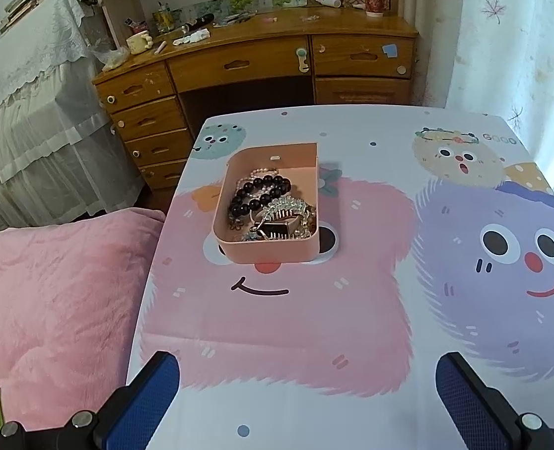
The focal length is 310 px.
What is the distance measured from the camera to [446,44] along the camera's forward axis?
595 millimetres

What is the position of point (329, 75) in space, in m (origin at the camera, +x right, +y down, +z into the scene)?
(0.166, -0.515, 0.942)

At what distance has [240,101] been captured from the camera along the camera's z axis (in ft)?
3.649

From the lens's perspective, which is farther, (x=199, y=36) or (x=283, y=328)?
(x=199, y=36)

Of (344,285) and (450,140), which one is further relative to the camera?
(450,140)

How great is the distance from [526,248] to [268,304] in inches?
14.53

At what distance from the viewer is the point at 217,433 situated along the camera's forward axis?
0.846 ft

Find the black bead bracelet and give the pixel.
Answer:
(256, 193)

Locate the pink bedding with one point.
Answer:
(23,309)

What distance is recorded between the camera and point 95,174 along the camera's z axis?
47.36 inches

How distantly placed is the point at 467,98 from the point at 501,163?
0.250 meters

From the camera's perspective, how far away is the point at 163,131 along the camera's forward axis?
3.862ft

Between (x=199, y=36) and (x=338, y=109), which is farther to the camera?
(x=199, y=36)

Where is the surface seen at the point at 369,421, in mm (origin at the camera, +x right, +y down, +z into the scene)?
(88, 190, 243)

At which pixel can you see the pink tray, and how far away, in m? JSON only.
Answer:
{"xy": [266, 250], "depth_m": 0.356}

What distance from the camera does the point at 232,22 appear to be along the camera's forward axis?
1.025m

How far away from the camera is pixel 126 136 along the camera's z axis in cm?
118.5

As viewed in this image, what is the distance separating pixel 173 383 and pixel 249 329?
0.239 meters

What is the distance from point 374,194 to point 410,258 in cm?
11.6

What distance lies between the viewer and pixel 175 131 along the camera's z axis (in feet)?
3.866
